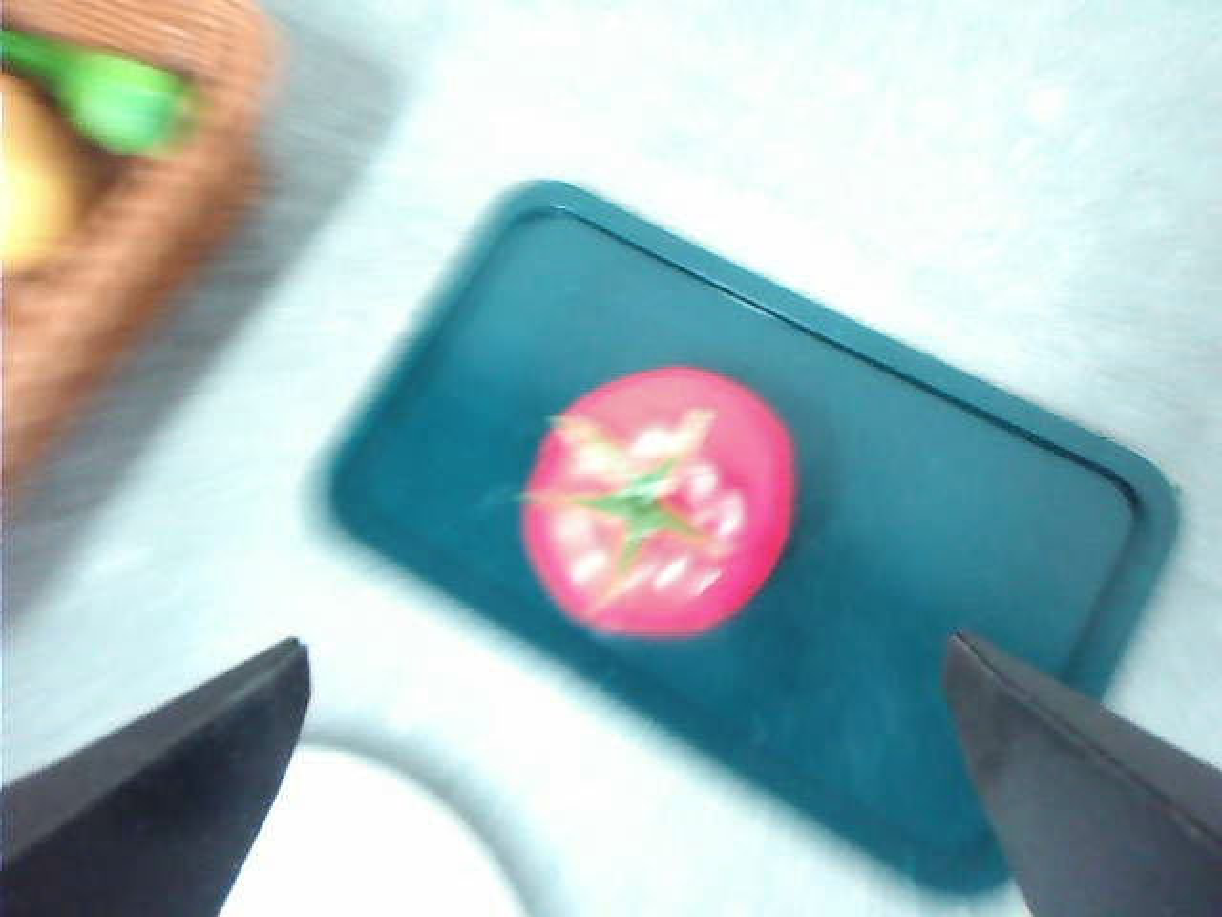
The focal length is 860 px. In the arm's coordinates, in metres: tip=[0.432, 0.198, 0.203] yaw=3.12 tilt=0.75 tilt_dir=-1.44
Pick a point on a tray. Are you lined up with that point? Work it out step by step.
Tray: pixel (957, 575)
Going straight down, the gripper lands at: (693, 732)
Offset right in the picture ~ 0.088 m
Offset up in the picture ~ 0.050 m
Picture right, in the arm's axes = (cos(yaw), sin(yaw)) = (cos(3.12), sin(3.12)) = (-1.000, 0.022)
Picture up, in the arm's axes = (-sin(yaw), cos(yaw)) = (-0.022, -1.000)
Move = offset right * picture right + offset up * picture up = 0.088 * (-1.000, 0.022) + 0.050 * (-0.022, -1.000) = (-0.089, -0.048) m
Goal = tip + move = (0.432, 0.198) + (-0.089, -0.048) = (0.343, 0.150) m
Length of the move = sqrt((-0.089)**2 + (-0.048)**2) = 0.101 m
Lined up (within 0.02 m)? 0.101 >= 0.02, so no
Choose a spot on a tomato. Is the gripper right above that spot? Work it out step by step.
Tomato: pixel (657, 503)
Going straight down, the gripper lands at: (693, 732)
Offset right in the picture ~ -0.005 m
Offset up in the picture ~ 0.056 m
Picture right, in the arm's axes = (cos(yaw), sin(yaw)) = (cos(3.12), sin(3.12)) = (-1.000, 0.022)
Picture up, in the arm's axes = (-sin(yaw), cos(yaw)) = (-0.022, -1.000)
Move = offset right * picture right + offset up * picture up = -0.005 * (-1.000, 0.022) + 0.056 * (-0.022, -1.000) = (0.004, -0.056) m
Goal = tip + move = (0.432, 0.198) + (0.004, -0.056) = (0.436, 0.142) m
Length of the move = sqrt(0.004**2 + (-0.056)**2) = 0.056 m
Lined up (within 0.02 m)? 0.056 >= 0.02, so no
